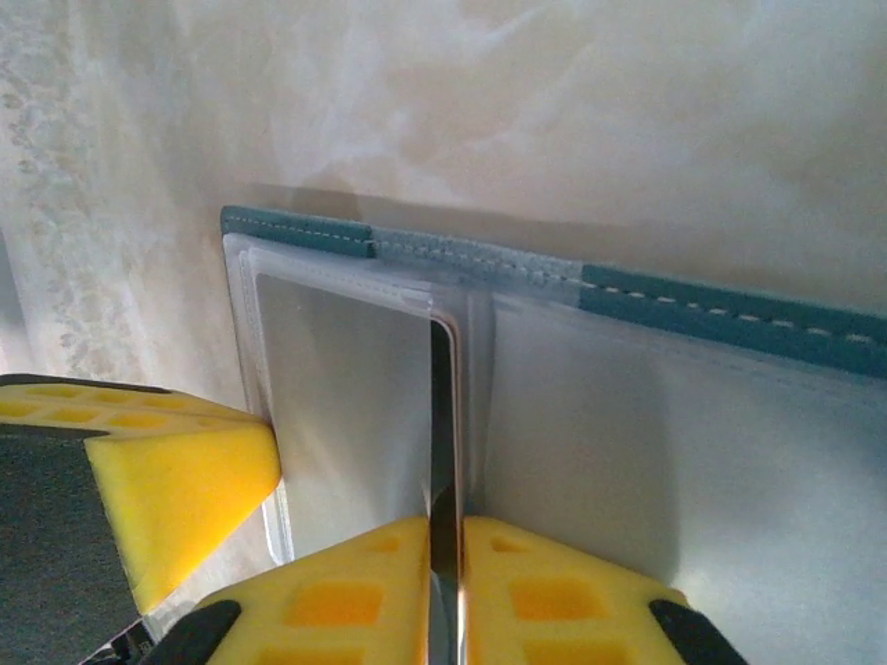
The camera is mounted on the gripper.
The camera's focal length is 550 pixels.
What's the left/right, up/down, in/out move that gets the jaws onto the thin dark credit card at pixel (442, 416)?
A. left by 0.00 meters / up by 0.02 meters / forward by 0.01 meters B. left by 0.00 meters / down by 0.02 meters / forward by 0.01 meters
A
